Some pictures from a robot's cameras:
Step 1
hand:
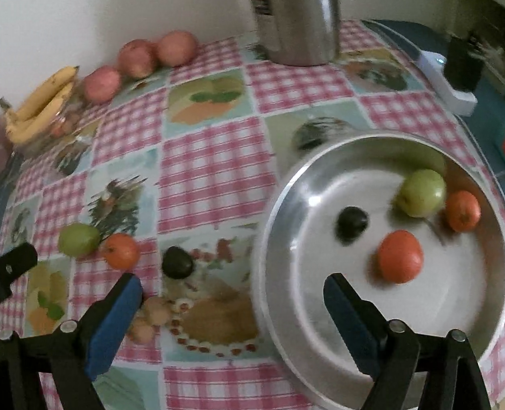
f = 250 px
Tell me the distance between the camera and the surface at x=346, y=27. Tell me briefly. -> 14.1 inches.
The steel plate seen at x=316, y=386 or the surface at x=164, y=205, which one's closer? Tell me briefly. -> Pretty sure it's the steel plate seen at x=316, y=386.
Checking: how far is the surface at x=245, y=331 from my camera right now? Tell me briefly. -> Its depth is about 7.0 inches.
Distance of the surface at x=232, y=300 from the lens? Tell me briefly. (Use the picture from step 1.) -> The surface at x=232, y=300 sits about 7.6 inches away.
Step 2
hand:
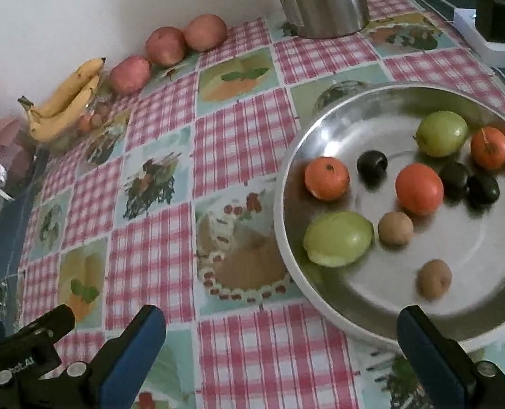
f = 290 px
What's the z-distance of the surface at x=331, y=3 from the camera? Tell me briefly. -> Somewhere near 12.6 inches.
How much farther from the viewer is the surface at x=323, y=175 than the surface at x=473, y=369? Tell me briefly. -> Just about 6.8 inches.
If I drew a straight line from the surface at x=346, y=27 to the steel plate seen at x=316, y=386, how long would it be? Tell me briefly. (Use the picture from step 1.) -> About 21.2 inches apart.
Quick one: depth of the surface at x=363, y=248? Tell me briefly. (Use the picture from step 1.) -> It's about 7.6 inches away.
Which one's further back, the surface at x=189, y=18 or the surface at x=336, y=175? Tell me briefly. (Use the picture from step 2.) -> The surface at x=189, y=18 is deeper.
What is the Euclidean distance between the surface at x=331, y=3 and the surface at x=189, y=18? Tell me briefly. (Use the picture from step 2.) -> approx 11.2 inches
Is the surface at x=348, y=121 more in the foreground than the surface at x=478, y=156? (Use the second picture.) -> No
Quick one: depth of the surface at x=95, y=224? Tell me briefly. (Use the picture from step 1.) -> That's 10.0 inches.
